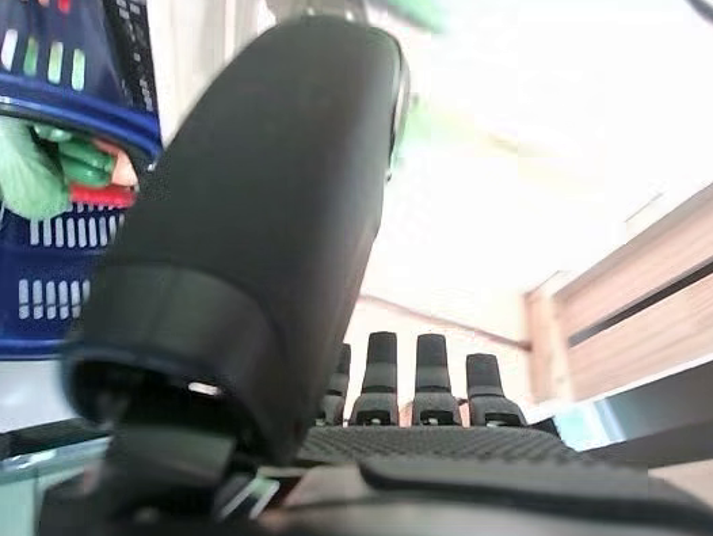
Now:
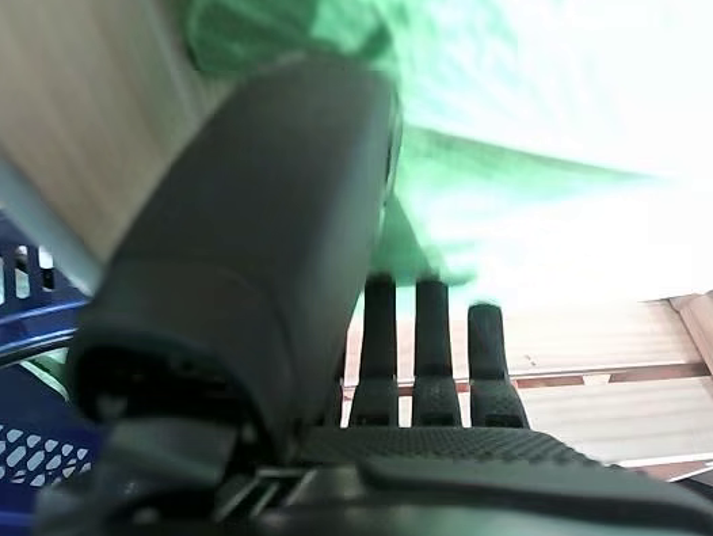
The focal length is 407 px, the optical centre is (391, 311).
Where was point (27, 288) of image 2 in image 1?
[17, 65]
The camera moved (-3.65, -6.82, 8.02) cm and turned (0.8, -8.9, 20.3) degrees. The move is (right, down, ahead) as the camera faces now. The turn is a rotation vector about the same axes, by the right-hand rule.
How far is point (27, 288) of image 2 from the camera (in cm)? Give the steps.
In image 1: (17, 65)
Lens distortion: too large to triangulate
Depth ≈ 28.8 cm
